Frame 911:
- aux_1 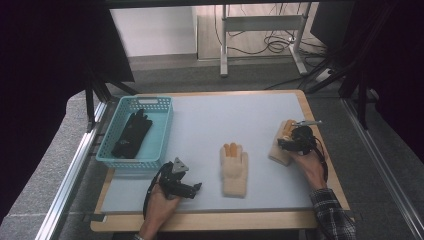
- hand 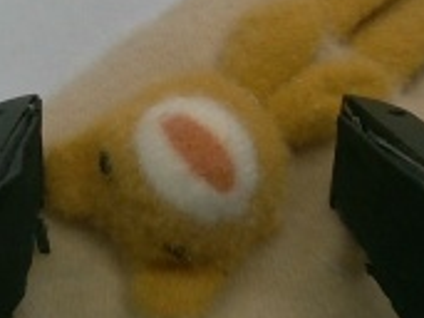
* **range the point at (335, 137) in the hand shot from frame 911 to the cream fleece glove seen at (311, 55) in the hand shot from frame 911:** 27mm
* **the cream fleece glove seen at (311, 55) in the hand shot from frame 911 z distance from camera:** 122mm
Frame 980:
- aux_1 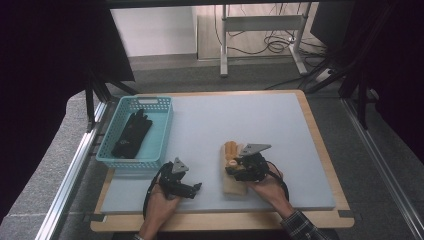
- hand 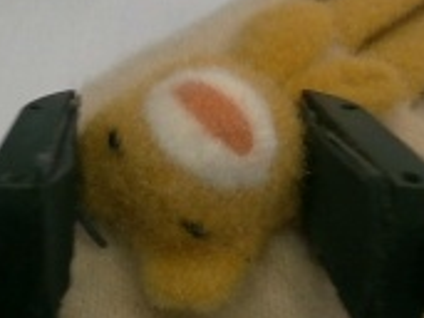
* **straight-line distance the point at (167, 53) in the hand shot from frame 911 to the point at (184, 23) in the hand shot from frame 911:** 15mm
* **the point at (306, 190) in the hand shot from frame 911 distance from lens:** 101mm
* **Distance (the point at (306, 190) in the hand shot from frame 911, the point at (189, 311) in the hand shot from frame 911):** 31mm
